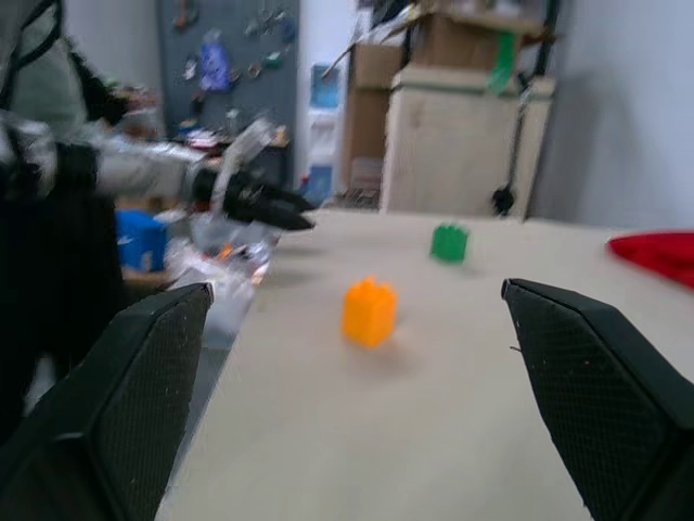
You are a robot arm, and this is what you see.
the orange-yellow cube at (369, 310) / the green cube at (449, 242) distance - 25.1 cm
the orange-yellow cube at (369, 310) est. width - 4.3 cm
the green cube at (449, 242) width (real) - 4.3 cm
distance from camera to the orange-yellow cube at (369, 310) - 32.5 cm
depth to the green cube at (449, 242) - 54.0 cm
